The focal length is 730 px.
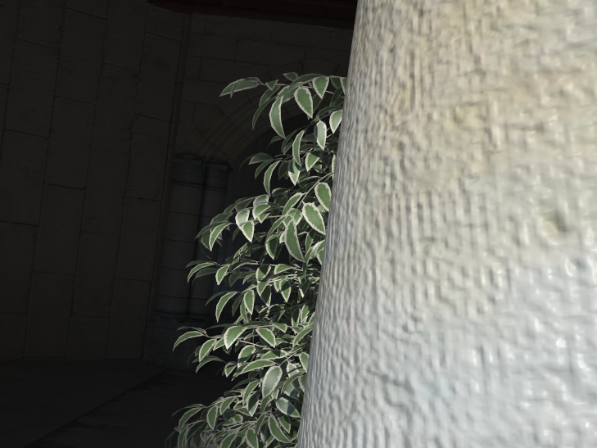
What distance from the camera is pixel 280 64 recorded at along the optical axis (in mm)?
5972

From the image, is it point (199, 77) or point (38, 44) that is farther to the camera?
point (199, 77)

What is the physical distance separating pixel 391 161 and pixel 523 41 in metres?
0.05

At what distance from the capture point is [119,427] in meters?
4.10

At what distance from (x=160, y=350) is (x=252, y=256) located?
6.23 meters

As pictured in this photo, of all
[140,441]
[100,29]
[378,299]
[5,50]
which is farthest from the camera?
[100,29]

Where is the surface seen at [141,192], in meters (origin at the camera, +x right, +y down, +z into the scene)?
(-1.30, -0.26, 6.04)

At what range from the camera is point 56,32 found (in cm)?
558

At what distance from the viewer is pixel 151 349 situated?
5.94m

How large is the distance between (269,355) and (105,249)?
4837 mm

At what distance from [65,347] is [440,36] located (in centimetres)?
594

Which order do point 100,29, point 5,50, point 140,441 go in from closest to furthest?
1. point 140,441
2. point 5,50
3. point 100,29

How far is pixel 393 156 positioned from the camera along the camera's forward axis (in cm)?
22

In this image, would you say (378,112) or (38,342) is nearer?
(378,112)

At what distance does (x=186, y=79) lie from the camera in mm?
6052

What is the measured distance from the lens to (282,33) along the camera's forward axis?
235 inches

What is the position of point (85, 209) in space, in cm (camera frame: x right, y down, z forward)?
(-169, -12, 578)

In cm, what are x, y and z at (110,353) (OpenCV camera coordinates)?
(-155, 107, 596)

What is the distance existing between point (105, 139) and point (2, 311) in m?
1.55

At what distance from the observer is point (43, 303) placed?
5627 millimetres

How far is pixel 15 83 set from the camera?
5.43m

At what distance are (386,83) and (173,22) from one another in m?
6.20
